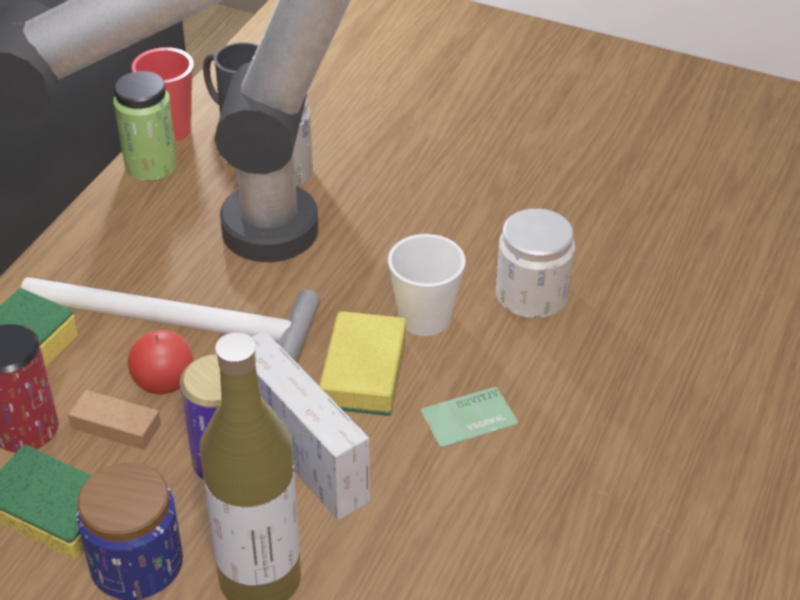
**Question:** Which one is closer up, the box at x=315, y=431 or point x=259, y=162?
**Answer:** The box at x=315, y=431

**Question:** Which one is closer up, the sponge at x=364, y=362 or point x=202, y=18?
**Answer:** The sponge at x=364, y=362

**Question:** Is the gap between the camera and point x=49, y=485 smaller than 0.86m? Return a boolean.
**Answer:** False

**Question:** How far from the camera would you say point x=570, y=452 is?
**Answer:** ~1.40m

**Question:** Please tell me the depth of point x=572, y=394 as seen from the camera.
**Answer:** ~1.45m

**Question:** is point x=683, y=364 closer than 1m to the camera
Return a boolean.
**Answer:** False

**Question:** what is distance between the sponge at x=364, y=362 and the box at x=315, y=431
**Answer:** ~0.16m

